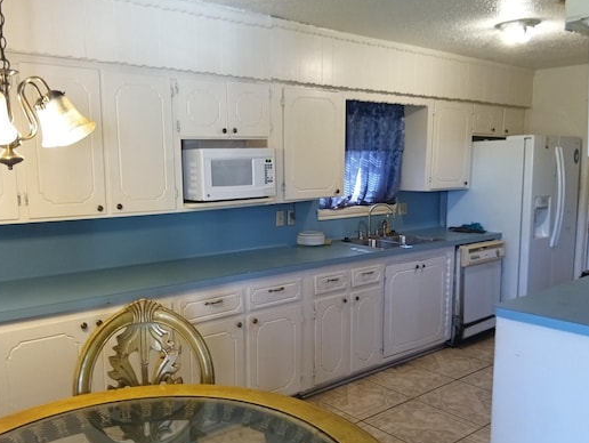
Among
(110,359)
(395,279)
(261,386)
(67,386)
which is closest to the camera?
(110,359)

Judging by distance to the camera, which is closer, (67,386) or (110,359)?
(110,359)

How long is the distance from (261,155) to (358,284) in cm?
110

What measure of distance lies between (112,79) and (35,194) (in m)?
0.70

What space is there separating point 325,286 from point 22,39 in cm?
214

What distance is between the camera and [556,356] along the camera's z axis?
7.21 feet

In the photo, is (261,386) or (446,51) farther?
(446,51)

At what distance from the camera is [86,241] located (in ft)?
9.79

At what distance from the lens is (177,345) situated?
1987 millimetres

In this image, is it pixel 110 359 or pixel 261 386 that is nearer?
pixel 110 359

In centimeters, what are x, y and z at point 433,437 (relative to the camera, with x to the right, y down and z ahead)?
(78, 121, 301)

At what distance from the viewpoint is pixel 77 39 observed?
2.59 meters

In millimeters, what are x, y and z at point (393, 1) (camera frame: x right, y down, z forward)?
(550, -1227, 3087)

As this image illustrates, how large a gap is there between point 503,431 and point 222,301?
1513 mm

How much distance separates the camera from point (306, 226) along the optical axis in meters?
4.07

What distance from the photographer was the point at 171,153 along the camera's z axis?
299 centimetres

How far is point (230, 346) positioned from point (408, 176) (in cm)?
244

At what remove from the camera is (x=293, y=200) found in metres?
3.63

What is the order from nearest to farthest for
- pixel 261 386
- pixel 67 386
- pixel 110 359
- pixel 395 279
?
pixel 110 359, pixel 67 386, pixel 261 386, pixel 395 279

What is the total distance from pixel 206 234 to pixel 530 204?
2729mm

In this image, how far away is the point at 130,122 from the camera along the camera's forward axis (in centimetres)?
282

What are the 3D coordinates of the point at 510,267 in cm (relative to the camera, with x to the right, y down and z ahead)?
(185, 40, 469)

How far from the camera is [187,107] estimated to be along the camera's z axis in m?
3.04
